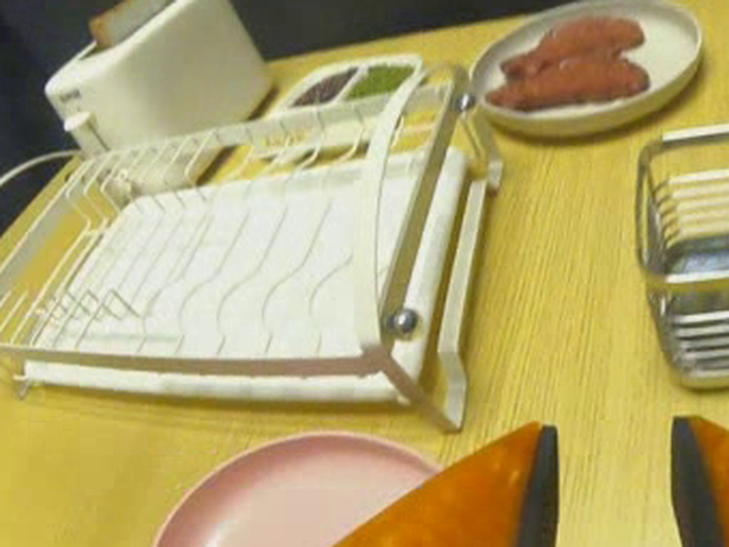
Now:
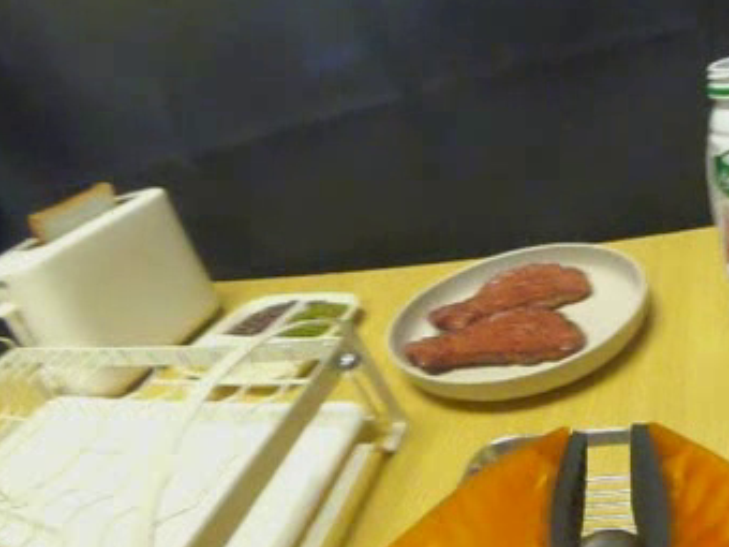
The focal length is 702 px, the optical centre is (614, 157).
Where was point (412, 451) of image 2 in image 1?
[514, 187]
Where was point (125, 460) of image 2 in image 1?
[245, 238]
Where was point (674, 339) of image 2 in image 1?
[727, 80]
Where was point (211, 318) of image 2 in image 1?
[269, 96]
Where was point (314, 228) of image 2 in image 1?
[360, 5]
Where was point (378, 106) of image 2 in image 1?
out of view
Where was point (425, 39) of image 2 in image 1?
out of view
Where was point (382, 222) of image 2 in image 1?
out of view
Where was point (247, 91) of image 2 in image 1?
out of view
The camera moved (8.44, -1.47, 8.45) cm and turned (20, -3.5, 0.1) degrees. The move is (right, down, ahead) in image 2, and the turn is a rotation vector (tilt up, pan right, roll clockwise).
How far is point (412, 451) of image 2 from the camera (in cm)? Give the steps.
Match in image 1: (514, 187)
Lens distortion: too large to triangulate
Estimated depth: about 38.0 cm
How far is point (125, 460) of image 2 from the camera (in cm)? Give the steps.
Match in image 1: (245, 238)
Lens distortion: too large to triangulate
Estimated depth: about 36.9 cm
